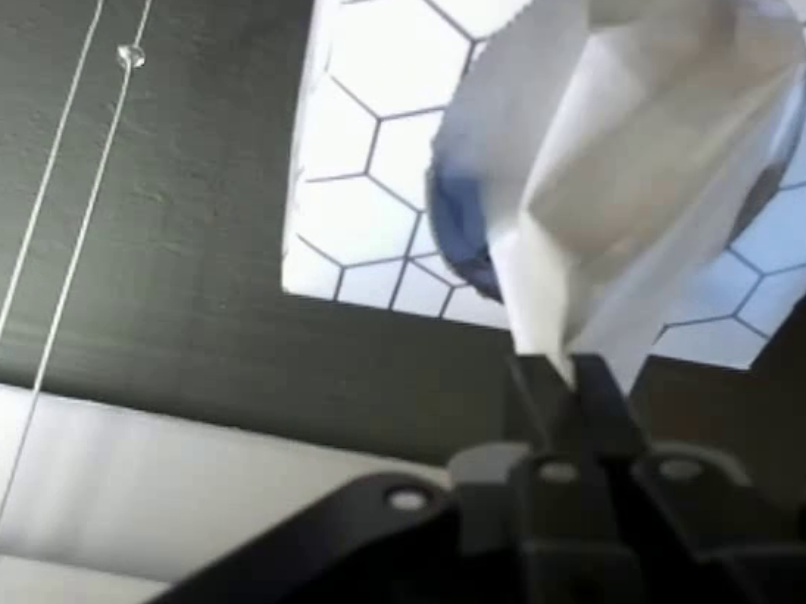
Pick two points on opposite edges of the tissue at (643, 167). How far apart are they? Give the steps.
Real span: about 5.5 cm
Opposite edges: (484, 47), (734, 236)
Apparent span = sqrt((734 - 484)^2 + (236 - 47)^2) = 313 px
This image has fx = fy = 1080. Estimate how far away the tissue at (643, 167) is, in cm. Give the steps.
Depth = focal length * real span / apparent span = 1080 * 5.5 / 313 = 19.0 cm
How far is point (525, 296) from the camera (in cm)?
17.8
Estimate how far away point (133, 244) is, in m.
0.38
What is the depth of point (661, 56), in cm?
17.9
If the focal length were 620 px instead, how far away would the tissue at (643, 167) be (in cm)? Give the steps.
Depth = focal length * real span / apparent span = 620 * 5.5 / 313 = 10.9 cm
